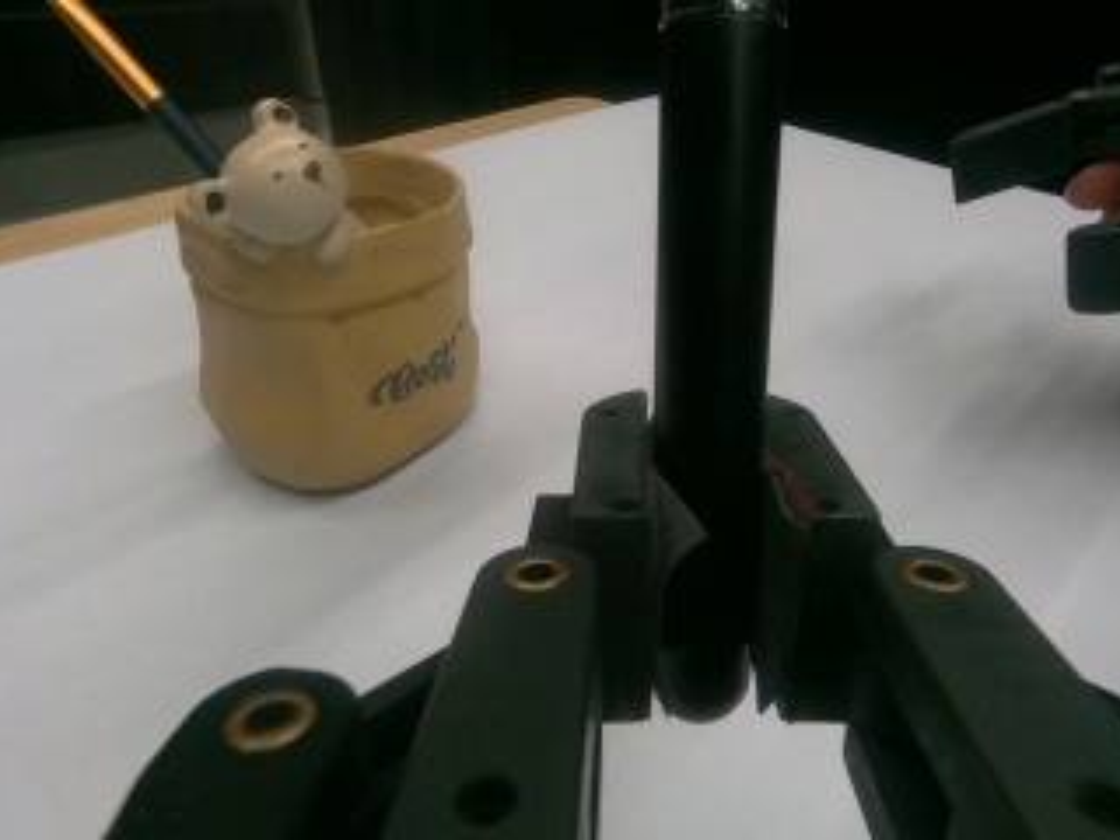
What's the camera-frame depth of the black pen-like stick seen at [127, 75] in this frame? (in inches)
around 7.6 in

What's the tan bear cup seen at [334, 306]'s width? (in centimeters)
around 7.2 cm

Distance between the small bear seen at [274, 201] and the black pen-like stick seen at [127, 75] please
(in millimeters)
around 70 mm

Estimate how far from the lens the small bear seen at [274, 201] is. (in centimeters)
around 16.6 cm

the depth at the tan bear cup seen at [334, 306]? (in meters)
around 0.192 m

